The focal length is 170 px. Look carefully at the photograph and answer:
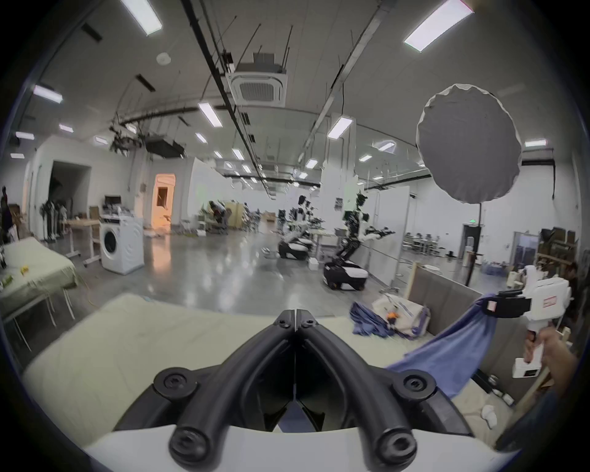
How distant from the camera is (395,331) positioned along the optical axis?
799 mm

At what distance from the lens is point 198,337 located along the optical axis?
25.05 inches

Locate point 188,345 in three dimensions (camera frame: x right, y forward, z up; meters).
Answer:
(-0.462, 0.566, -0.468)

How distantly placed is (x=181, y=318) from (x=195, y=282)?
5.629ft

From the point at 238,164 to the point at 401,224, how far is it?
7.009 meters

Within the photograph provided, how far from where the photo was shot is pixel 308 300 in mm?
2202

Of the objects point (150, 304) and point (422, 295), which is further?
point (422, 295)

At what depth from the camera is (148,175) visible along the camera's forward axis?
16.960 feet

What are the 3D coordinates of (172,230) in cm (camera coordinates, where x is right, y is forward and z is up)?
(-480.2, 575.6, 27.0)

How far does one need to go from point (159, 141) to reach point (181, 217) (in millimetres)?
3036

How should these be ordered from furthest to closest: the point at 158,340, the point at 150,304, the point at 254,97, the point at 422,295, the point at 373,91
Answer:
the point at 373,91 > the point at 254,97 > the point at 422,295 > the point at 150,304 > the point at 158,340

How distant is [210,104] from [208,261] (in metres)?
3.526

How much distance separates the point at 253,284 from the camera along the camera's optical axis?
249.9 centimetres

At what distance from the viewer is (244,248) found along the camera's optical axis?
4692mm

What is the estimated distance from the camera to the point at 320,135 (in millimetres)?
6121

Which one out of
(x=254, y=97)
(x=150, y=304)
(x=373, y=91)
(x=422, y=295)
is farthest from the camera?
(x=373, y=91)

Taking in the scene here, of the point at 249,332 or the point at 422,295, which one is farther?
the point at 422,295

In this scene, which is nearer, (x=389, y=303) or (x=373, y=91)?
(x=389, y=303)

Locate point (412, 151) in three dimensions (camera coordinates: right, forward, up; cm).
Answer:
(533.2, 615.4, 390.8)

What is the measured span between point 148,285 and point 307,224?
11.208 feet

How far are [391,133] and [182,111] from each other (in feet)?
24.727

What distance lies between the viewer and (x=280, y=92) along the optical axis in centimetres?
241.7

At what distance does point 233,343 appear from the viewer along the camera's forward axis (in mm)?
659
